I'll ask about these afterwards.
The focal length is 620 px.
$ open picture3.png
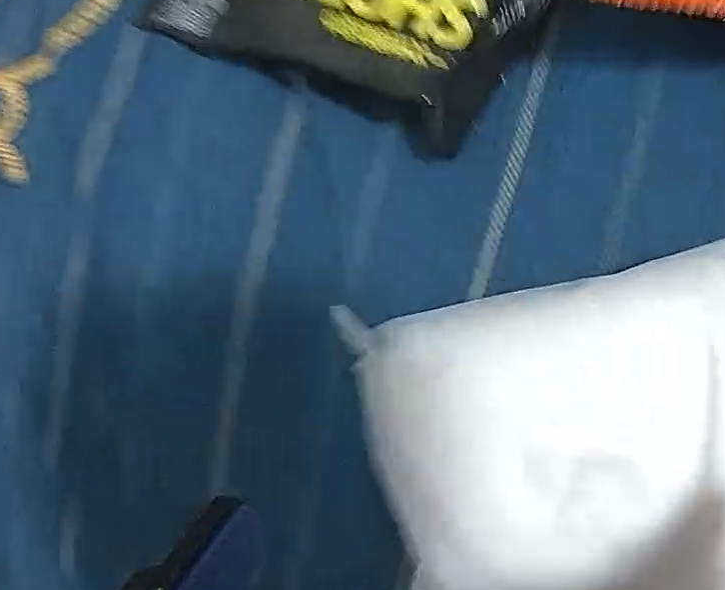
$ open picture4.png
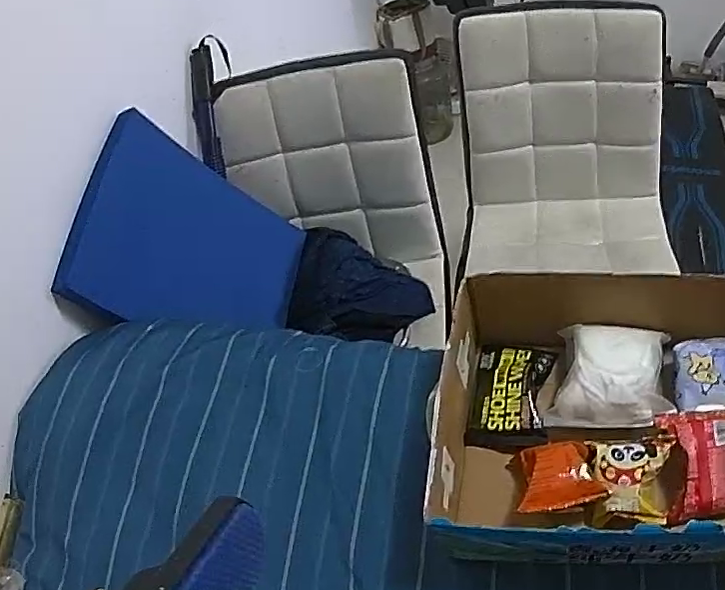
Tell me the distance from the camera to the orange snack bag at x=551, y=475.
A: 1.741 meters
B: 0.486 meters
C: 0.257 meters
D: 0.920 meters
B
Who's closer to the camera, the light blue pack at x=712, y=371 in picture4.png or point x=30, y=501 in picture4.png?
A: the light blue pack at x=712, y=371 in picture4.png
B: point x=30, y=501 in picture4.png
A
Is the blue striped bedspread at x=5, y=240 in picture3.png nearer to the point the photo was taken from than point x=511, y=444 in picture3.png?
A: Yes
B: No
B
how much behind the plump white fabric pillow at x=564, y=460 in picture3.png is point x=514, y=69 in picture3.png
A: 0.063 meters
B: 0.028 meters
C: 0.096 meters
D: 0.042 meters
B
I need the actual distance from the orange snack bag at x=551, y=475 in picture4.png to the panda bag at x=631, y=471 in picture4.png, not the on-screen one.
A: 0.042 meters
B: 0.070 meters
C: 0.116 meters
B
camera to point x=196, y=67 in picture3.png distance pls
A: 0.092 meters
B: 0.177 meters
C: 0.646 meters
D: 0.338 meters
B
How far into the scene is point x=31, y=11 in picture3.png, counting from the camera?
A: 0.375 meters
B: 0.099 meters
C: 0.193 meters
C
